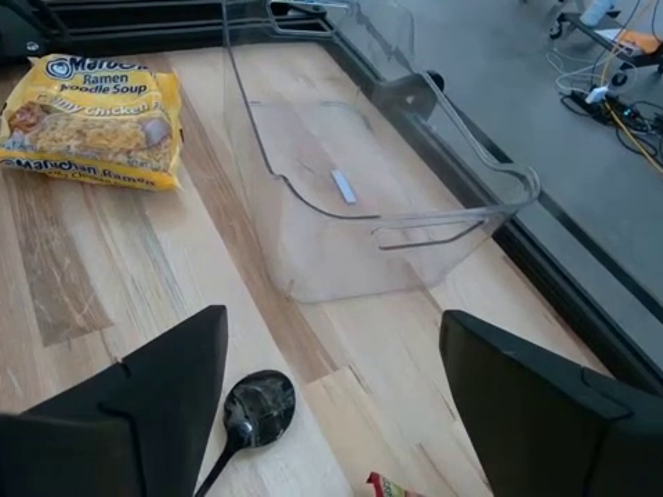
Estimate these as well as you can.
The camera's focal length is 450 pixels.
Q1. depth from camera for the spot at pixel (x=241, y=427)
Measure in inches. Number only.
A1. 9.7

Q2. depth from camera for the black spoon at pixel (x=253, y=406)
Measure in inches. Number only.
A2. 10.1

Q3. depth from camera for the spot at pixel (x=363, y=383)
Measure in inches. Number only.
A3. 11.7

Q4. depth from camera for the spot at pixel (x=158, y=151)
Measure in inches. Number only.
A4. 12.7

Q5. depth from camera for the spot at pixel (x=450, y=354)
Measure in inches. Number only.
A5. 4.0

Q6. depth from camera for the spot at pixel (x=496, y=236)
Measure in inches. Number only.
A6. 16.3

